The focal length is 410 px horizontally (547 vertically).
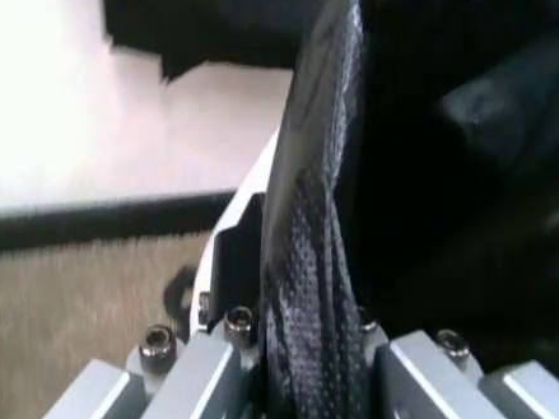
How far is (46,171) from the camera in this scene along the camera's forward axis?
440 mm

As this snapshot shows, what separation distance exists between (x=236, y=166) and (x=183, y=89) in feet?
0.361

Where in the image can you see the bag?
(469,102)

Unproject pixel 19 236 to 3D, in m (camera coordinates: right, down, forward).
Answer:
(-0.319, 0.025, 0.473)

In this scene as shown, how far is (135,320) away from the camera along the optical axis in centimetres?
47.7

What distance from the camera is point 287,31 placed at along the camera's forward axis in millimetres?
363

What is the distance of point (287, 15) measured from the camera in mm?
355

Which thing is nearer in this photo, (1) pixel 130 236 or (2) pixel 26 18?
(2) pixel 26 18

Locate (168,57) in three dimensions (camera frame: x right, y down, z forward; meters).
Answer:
(-0.099, -0.102, 0.363)

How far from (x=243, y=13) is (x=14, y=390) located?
0.368 meters

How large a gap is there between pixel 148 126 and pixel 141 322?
174 mm

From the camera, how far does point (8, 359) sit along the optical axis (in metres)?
0.417

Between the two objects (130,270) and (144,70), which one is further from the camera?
(130,270)

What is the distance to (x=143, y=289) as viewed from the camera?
501 mm

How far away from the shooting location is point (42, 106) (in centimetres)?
39.8

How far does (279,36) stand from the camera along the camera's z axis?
364 mm

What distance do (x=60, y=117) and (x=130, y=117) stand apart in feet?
0.236

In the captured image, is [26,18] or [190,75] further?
[190,75]
